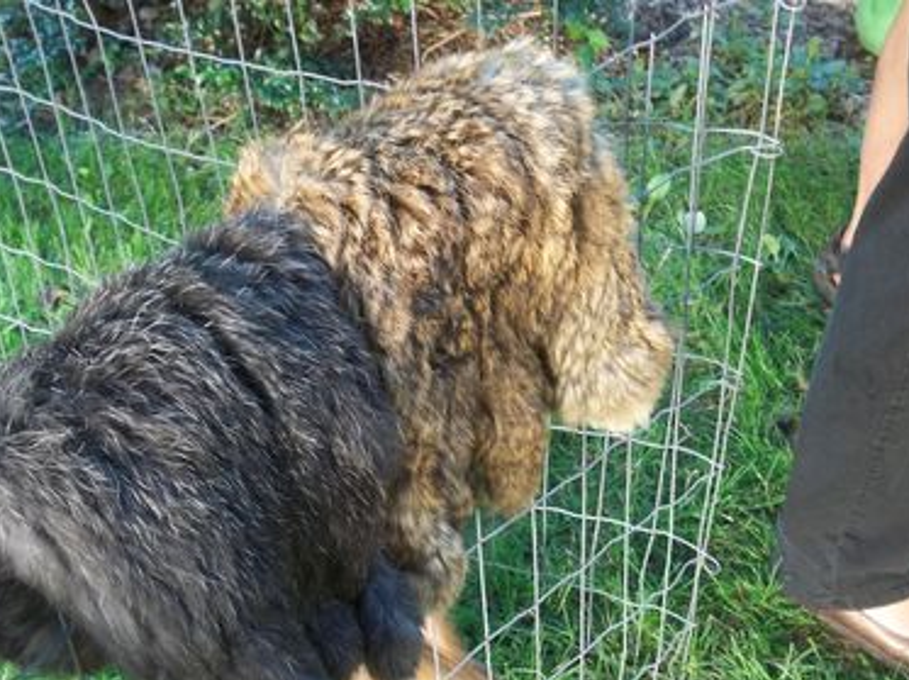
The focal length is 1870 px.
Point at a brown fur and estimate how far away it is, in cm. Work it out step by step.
Pixel: (478, 276)
Edge pixels: (439, 62), (449, 603)
Span in the image = sqrt((449 - 439)^2 + (603 - 62)^2) = 541 px
True span: about 51.5 cm
Distance from the camera = focal length * true span / span in the image = 1870 * 51.5 / 541 = 178.0 cm
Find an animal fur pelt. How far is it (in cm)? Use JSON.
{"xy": [188, 503], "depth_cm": 156.0}
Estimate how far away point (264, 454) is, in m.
1.626
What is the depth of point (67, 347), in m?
1.630
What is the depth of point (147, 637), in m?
1.550
